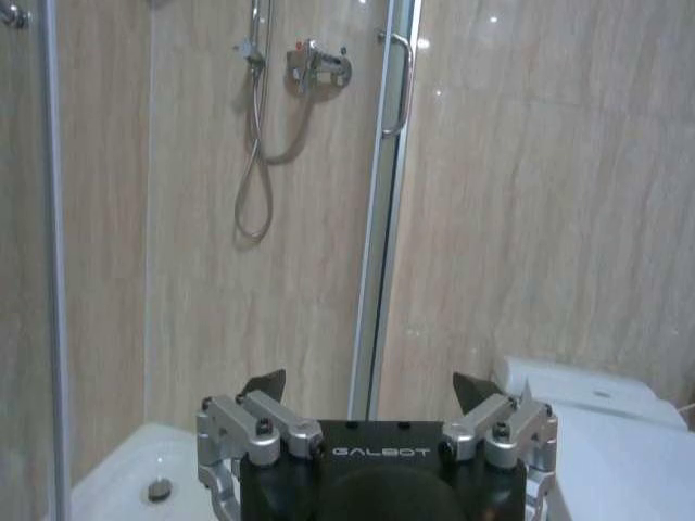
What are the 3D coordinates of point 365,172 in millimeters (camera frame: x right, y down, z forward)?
(40, -224, 1149)

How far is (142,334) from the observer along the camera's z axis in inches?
50.37

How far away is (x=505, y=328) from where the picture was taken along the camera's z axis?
1.20 metres

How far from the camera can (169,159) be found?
122.0 centimetres

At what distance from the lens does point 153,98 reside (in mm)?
1201

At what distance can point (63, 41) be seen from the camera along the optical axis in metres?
0.84

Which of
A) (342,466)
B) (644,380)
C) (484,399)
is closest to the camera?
(342,466)

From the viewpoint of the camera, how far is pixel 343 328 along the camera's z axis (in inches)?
48.70

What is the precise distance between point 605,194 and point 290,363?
112.3 cm

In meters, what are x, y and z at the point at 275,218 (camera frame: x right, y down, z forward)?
(-0.267, -0.118, 1.217)

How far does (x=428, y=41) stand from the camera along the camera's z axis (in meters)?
1.12

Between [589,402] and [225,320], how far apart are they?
1.13m

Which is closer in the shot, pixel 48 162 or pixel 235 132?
pixel 48 162

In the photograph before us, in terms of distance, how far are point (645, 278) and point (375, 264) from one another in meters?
0.96

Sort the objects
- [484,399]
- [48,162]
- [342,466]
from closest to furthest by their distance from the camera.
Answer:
[342,466], [484,399], [48,162]

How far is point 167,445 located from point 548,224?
144.0cm

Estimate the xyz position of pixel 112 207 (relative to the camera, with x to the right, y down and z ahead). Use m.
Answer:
(-0.746, -0.131, 1.092)

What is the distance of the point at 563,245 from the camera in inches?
45.57

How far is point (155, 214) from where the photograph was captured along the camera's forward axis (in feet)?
4.08

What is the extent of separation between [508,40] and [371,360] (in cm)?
85.9

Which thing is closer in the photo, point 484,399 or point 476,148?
point 484,399

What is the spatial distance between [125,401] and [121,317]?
23.2 centimetres

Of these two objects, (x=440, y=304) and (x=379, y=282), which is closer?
(x=379, y=282)
